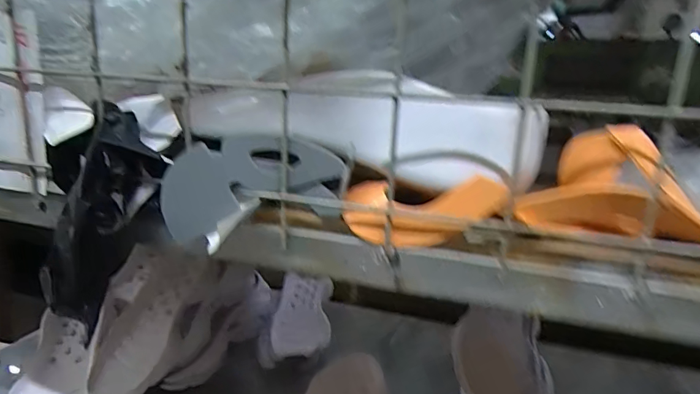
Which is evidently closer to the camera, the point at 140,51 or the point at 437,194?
the point at 437,194

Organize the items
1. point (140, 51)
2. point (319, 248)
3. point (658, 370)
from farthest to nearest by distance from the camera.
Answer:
point (658, 370) > point (140, 51) > point (319, 248)

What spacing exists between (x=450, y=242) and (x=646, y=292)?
0.104 meters

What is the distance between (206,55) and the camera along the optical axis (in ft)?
1.042

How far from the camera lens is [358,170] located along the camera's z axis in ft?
0.986

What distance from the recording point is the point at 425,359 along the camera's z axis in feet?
2.604

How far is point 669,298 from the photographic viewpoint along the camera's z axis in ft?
0.810

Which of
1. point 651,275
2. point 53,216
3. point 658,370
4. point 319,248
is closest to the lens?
point 651,275

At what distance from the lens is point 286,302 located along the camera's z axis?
0.906m

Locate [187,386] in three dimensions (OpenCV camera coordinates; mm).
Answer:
(-246, 287, 712)

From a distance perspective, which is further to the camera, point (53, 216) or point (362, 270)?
point (53, 216)

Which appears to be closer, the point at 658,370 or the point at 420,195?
the point at 420,195

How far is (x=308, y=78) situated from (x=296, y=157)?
5.2 centimetres

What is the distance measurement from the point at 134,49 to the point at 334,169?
0.564 feet

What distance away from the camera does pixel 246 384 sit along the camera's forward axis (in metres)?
0.719

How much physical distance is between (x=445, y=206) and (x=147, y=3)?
240mm

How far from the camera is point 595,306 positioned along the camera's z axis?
0.257 meters

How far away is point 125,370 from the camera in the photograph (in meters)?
0.634

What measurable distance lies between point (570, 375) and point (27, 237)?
1.565 m

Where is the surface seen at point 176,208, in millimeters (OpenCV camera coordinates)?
(-118, 8, 318)

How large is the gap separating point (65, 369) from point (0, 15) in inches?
20.93

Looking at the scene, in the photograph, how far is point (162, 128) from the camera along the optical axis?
33.7 centimetres

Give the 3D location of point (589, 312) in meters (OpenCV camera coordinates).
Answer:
(0.132, 0.064, 0.259)
